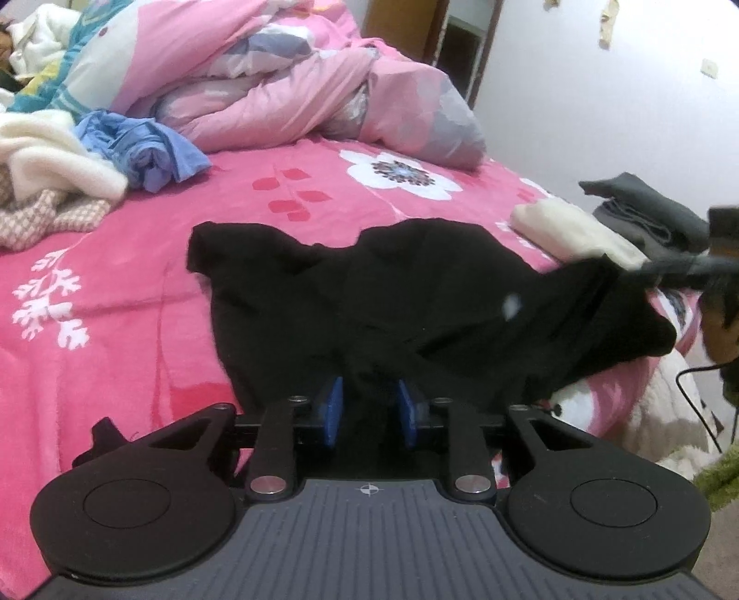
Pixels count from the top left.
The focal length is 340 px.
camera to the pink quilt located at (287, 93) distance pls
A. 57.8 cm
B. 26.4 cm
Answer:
A. 57.8 cm
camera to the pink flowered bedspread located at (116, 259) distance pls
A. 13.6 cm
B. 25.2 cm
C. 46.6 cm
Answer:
B. 25.2 cm
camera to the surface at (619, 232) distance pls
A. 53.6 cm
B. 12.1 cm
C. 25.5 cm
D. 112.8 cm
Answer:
A. 53.6 cm
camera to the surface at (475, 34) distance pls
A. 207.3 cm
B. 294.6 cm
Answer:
A. 207.3 cm
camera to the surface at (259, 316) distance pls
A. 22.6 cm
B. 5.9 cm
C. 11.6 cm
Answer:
A. 22.6 cm
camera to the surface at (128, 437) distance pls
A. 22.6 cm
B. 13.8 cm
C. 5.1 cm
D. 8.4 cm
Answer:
B. 13.8 cm
